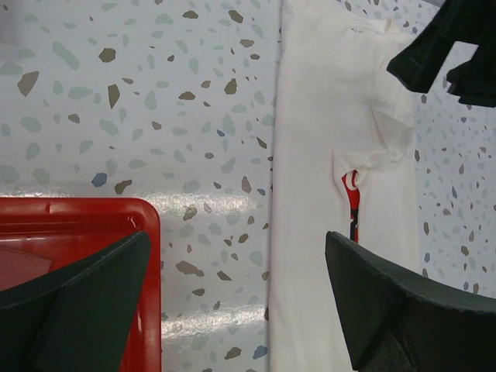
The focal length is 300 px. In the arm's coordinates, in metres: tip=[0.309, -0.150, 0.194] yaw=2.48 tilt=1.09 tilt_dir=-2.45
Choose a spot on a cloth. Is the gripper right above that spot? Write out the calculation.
Cloth: at (345, 122)
Where the gripper would land: (173, 244)
Offset right in the picture ≈ 0.234 m
Offset up in the picture ≈ 0.180 m
Picture right, in the arm's axes = (cos(yaw), sin(yaw)) = (cos(2.48), sin(2.48)) = (-0.789, 0.614)
Picture up, in the arm's axes = (-sin(yaw), cos(yaw)) = (-0.614, -0.789)
Move = offset right × picture right + offset up × picture up = 0.234 × (-0.789, 0.614) + 0.180 × (-0.614, -0.789) = (-0.295, 0.002) m
Goal = tip + move = (0.309, -0.150) + (-0.295, 0.002) = (0.014, -0.148) m
Length of the move = √((-0.295)² + 0.002²) = 0.295 m
Lined up (within 0.02 m)? 0.295 ≥ 0.02, so no
